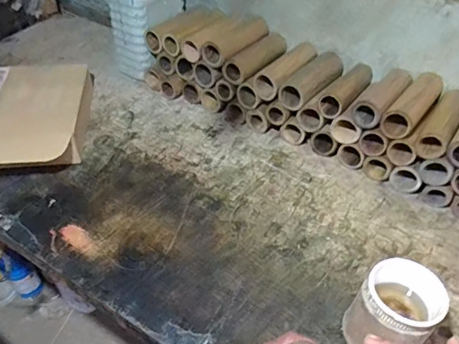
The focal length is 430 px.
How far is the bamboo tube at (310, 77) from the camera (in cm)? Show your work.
Edges: (281, 103), (338, 56)
True size: about 15.4 cm
Size in the image = sqrt((338 - 281)^2 + (103 - 56)^2) = 74 px
Depth = focal length * true size / size in the image = 430 * 15.4 / 74 = 89.5 cm
